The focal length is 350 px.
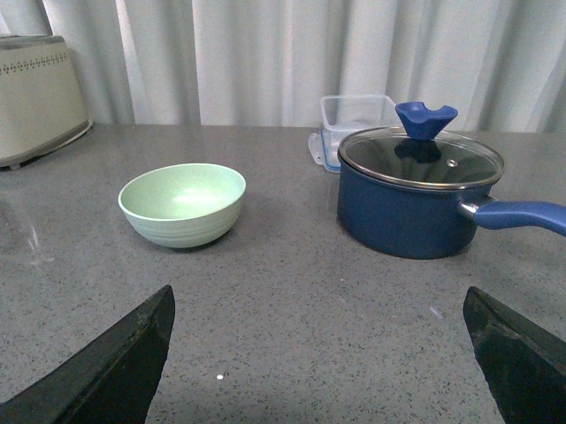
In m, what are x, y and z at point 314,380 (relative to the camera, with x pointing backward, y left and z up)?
(-0.249, -0.022, -0.117)

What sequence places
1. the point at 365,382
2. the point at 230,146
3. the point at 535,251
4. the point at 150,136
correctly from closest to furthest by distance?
the point at 365,382, the point at 535,251, the point at 230,146, the point at 150,136

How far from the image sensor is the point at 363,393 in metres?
0.240

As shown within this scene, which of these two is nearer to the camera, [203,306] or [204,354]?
[204,354]

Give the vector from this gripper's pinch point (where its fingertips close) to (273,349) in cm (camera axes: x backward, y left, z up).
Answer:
(-17.0, 1.5, -8.0)

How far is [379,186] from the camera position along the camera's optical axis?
33.7cm

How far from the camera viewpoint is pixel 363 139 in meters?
0.415

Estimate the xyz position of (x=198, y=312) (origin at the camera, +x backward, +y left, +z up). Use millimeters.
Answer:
(-304, 73, -83)

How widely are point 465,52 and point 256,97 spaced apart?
1.388ft

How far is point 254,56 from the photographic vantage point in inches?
28.32

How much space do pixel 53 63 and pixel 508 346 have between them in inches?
30.72

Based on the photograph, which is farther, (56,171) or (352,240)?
(56,171)

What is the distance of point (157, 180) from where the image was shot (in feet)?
1.389

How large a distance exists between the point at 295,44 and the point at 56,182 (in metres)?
0.485

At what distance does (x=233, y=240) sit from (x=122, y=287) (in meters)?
0.123

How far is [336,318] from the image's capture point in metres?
0.298

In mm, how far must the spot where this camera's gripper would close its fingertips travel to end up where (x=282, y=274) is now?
250

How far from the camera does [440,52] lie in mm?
673

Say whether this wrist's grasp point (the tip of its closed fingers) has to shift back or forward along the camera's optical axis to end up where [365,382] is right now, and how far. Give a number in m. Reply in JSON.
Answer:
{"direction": "forward", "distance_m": 0.147}

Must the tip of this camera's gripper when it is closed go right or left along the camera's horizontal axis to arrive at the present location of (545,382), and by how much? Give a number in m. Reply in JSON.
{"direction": "right", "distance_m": 0.047}

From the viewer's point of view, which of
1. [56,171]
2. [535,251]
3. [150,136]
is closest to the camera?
[535,251]

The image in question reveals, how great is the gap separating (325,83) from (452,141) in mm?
390

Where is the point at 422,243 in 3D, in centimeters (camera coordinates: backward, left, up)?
(-35.2, -13.9, -2.7)

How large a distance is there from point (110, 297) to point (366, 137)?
1.061 feet

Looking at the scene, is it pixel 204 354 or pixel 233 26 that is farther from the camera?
pixel 233 26

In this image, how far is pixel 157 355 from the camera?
88 millimetres

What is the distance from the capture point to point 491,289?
32.9 cm
